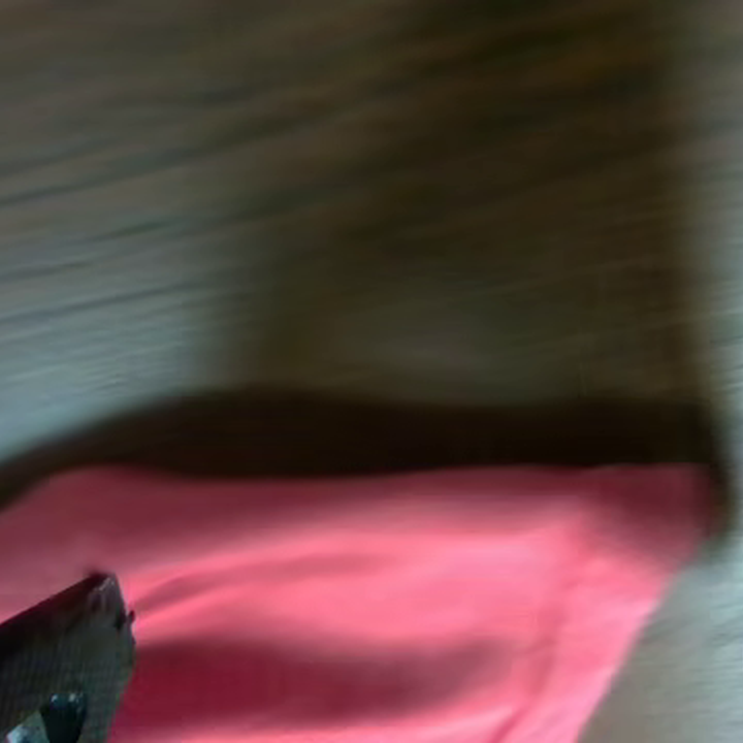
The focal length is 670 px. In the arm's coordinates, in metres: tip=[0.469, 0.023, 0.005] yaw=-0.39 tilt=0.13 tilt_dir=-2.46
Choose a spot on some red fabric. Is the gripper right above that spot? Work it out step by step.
Red fabric: at (407, 607)
Going straight down, the gripper lands at: (441, 574)
Error right in the image ≈ -0.006 m
Error up in the image ≈ -0.009 m
Image right, in the arm's axes = (cos(yaw), sin(yaw)) = (cos(-0.39), sin(-0.39)) = (0.925, -0.380)
Image up, in the arm's axes = (-sin(yaw), cos(yaw)) = (0.380, 0.925)
Move = error right × image right + error up × image up = -0.006 × (0.925, -0.380) + (-0.009) × (0.380, 0.925) = (-0.009, -0.006) m
Goal = tip + move = (0.469, 0.023) + (-0.009, -0.006) = (0.460, 0.017) m
Length of the move = √((-0.009)² + (-0.006)²) = 0.011 m
Lined up (within 0.02 m)? 0.011 < 0.02, so yes
